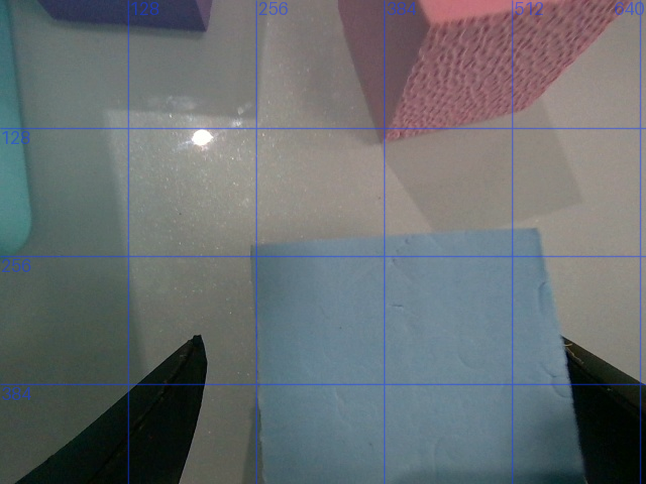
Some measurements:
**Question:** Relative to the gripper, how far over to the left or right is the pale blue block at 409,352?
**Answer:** 0.007 metres to the right

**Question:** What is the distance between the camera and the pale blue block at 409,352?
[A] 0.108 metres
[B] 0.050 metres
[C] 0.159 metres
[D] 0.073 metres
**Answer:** D

